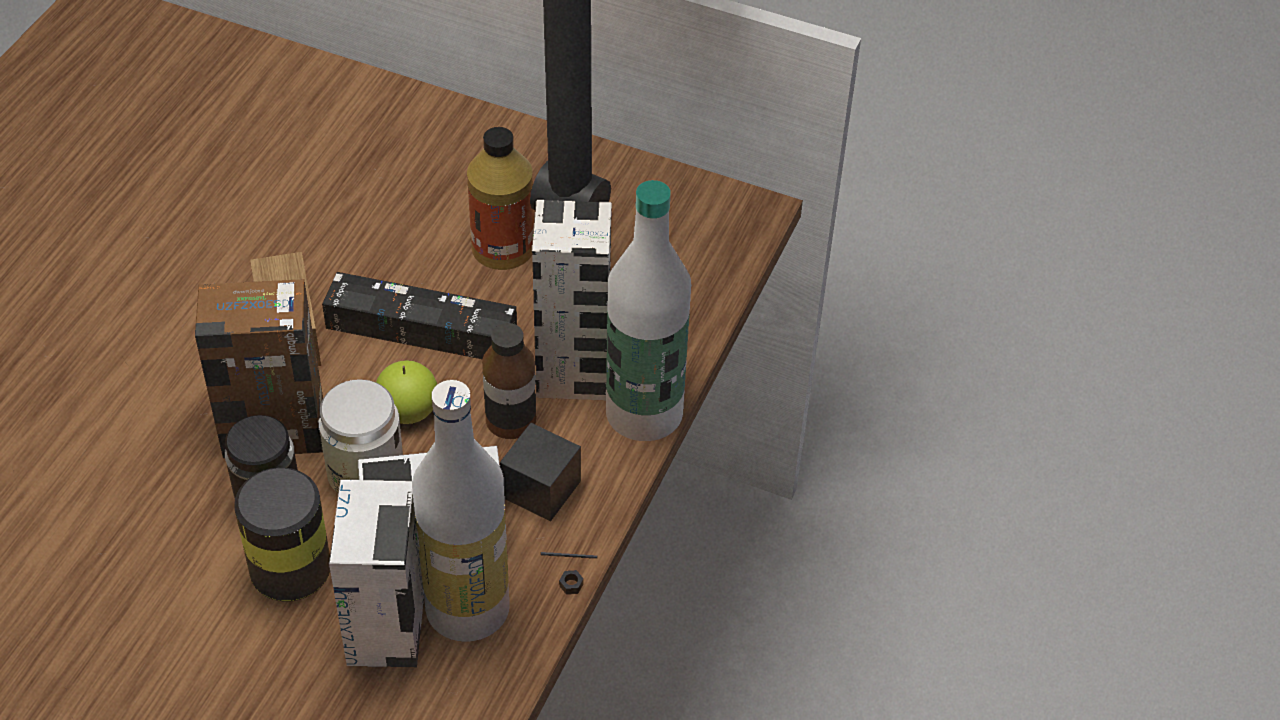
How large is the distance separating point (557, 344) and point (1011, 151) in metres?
1.49

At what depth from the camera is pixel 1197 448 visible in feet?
9.00

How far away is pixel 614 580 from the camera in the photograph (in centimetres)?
257.3

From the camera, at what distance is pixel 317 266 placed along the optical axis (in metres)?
2.02

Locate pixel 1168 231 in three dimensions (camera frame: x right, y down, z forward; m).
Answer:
(0.825, -0.201, 3.020)

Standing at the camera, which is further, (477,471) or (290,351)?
(290,351)

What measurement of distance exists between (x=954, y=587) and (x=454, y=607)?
1.07 metres

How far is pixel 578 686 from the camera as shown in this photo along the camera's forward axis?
97.14 inches

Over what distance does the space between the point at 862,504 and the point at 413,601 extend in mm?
1118

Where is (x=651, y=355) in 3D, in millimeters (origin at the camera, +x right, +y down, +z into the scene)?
(11, -4, 1781)

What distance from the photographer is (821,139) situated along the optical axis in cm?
216.4

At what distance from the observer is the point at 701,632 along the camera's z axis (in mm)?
2524

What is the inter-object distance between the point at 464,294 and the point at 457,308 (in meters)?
0.07

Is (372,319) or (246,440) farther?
(372,319)

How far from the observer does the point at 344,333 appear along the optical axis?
77.13 inches

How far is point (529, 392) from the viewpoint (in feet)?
6.03

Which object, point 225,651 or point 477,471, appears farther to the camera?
point 225,651
